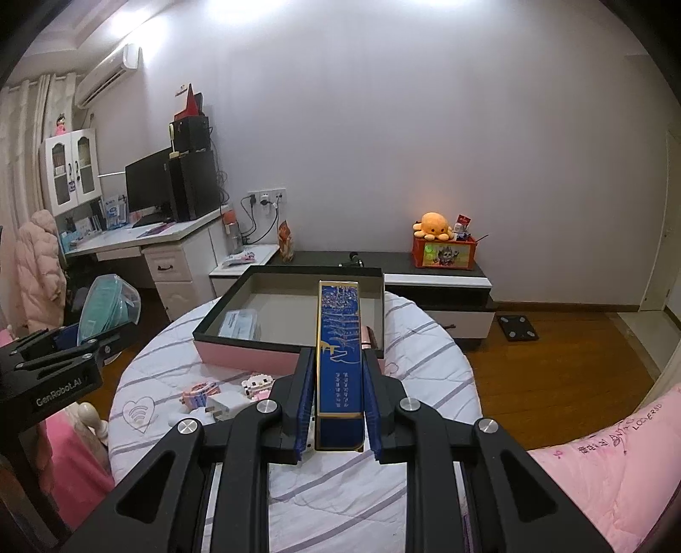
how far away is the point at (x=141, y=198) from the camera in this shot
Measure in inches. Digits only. 53.1
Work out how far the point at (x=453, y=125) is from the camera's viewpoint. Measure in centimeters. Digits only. 109.8
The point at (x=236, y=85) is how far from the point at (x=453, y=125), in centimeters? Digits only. 125.9
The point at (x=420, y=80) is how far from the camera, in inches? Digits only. 39.3
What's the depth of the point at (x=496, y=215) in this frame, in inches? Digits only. 51.2
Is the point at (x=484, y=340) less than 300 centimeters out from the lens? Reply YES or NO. YES
